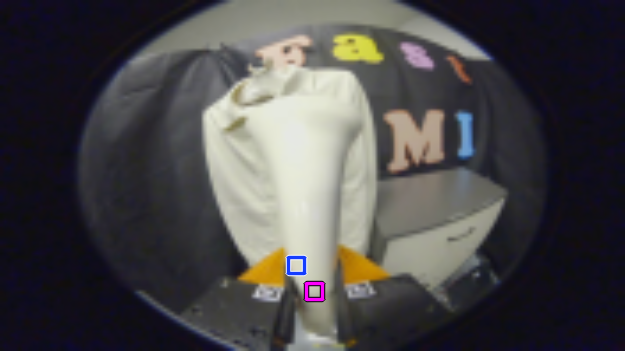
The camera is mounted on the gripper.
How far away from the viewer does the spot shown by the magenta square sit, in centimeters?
7.5 cm.
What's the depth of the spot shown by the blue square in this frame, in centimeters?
7.9 cm.
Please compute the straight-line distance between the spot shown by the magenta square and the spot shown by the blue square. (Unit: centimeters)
2.4 cm.
